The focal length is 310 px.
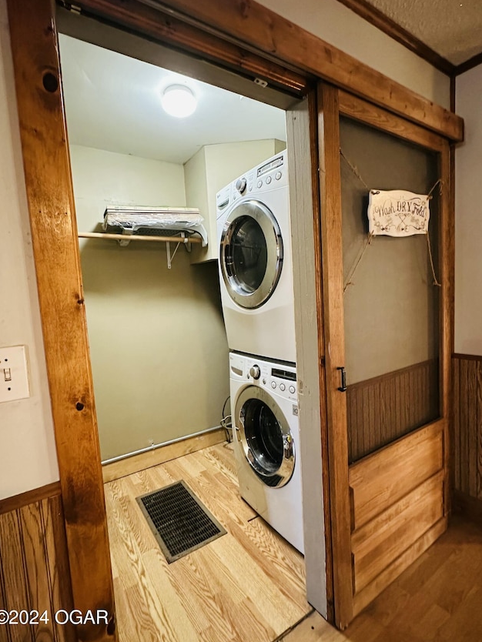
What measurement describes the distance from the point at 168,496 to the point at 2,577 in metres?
1.57

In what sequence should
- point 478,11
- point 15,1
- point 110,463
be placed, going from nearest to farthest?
point 15,1 → point 478,11 → point 110,463

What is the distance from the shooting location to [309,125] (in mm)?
1078

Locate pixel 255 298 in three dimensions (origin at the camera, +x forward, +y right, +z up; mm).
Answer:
(1569, 72, 117)

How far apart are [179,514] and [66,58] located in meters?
2.45

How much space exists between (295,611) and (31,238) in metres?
1.71

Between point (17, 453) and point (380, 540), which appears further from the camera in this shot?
point (380, 540)

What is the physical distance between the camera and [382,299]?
1.37m

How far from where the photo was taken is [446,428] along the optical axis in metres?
1.66

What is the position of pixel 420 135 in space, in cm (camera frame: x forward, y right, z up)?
(140, 82, 86)

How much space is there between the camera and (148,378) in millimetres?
2452

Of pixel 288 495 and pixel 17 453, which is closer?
pixel 17 453

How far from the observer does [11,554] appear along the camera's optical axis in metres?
0.68

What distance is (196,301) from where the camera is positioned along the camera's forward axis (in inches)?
104

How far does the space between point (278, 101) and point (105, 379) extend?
2050 millimetres

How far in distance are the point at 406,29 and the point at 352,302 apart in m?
1.16

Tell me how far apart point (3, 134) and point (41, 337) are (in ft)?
1.40

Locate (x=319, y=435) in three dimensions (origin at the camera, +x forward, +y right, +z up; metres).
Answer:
(1.17, 0.30, -0.44)

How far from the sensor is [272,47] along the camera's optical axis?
2.93ft

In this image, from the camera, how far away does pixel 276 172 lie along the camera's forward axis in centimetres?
139

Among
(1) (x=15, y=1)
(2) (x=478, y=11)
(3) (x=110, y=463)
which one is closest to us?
(1) (x=15, y=1)

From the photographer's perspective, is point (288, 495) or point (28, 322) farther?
point (288, 495)

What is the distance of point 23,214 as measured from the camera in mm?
649
